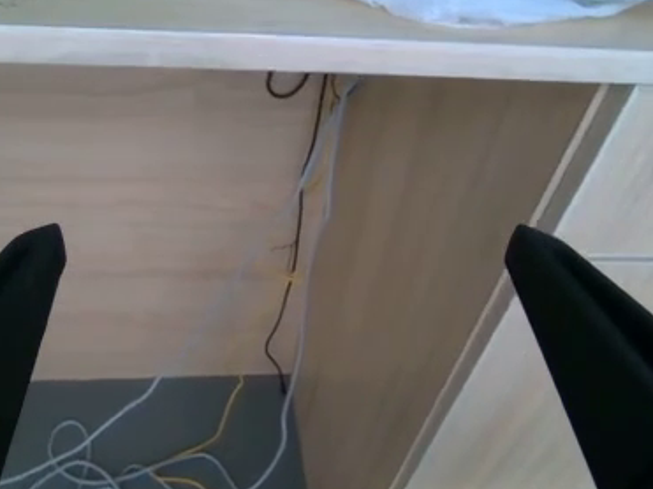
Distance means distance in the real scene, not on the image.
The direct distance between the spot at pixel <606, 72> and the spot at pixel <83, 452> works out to 1.073 metres.
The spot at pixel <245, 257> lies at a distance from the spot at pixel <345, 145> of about 0.302 metres.
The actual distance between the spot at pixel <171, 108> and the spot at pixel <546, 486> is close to 0.679 metres.
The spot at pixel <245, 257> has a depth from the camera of 1.031 metres.
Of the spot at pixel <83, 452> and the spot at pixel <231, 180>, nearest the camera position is the spot at pixel <231, 180>.
